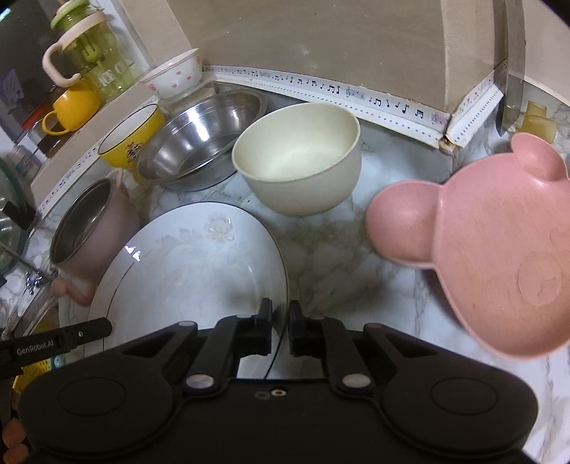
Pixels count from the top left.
Taking 0.03 m as the threshold, is pixel 429,386 beyond it from the camera? True or false?
true
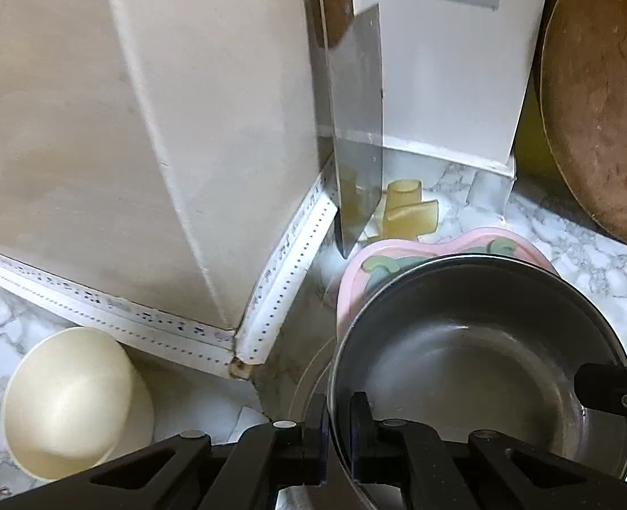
Taking 0.36 m as the threshold, is pixel 443,404 beyond it from the camera? True or false?
false
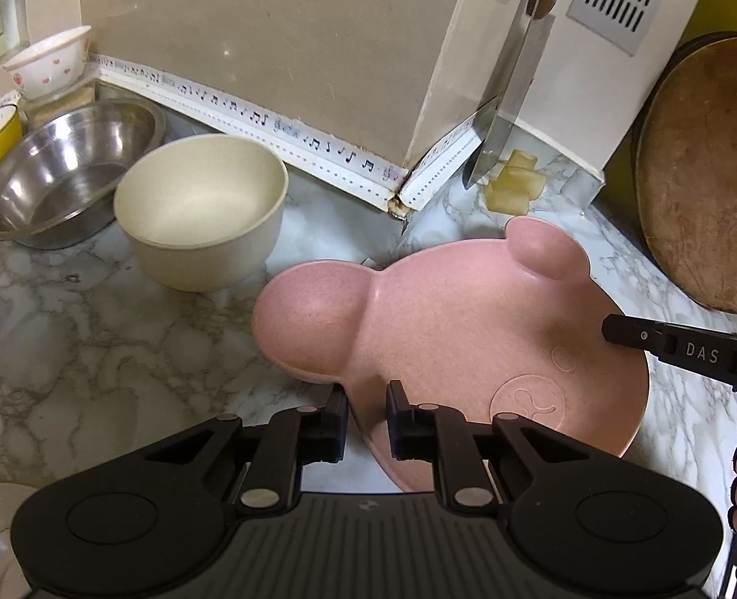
Taking 0.4 m as the threshold, is pixel 322,339 beyond it from the camera? True or false?
false
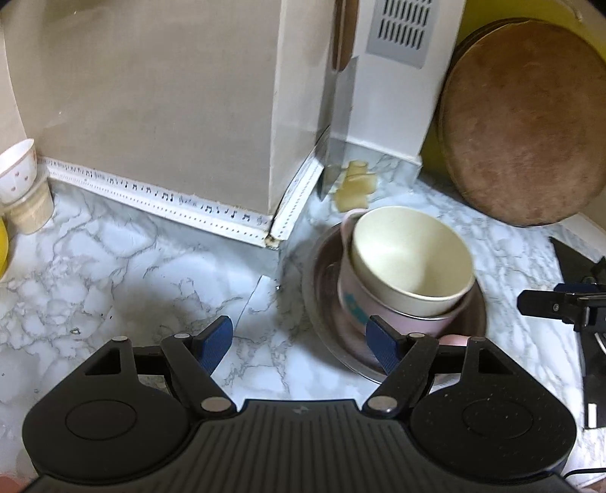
Taking 0.15 m as the threshold, is pixel 295,184 beyond it from the camera? True or false?
true
